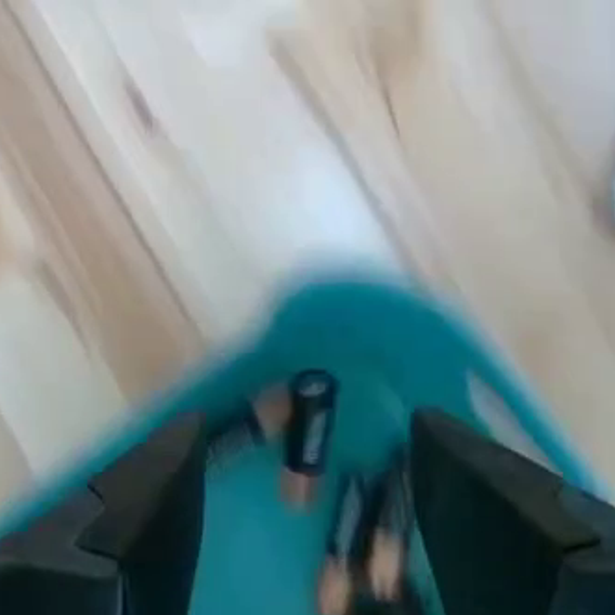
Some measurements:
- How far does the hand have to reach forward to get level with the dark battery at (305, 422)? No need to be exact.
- roughly 3 in
